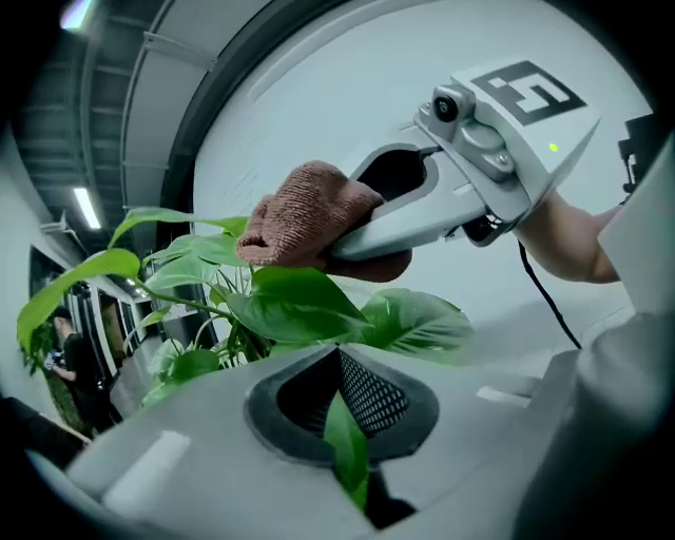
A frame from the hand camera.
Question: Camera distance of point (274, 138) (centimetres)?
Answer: about 62.8 cm

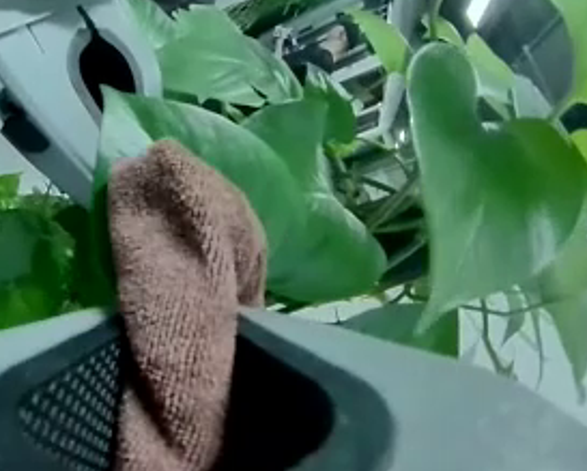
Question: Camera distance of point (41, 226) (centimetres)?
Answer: about 11.9 cm

